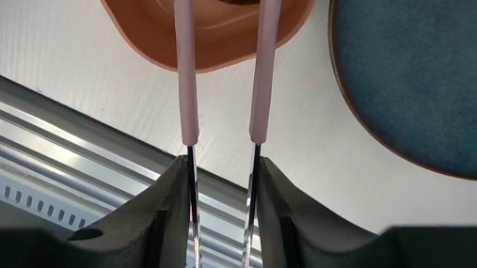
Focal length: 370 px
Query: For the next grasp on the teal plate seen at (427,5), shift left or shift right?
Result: right
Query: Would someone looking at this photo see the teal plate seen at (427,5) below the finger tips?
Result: no
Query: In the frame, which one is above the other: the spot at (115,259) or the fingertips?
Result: the fingertips
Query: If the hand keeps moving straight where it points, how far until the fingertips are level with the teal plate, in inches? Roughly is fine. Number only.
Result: 3
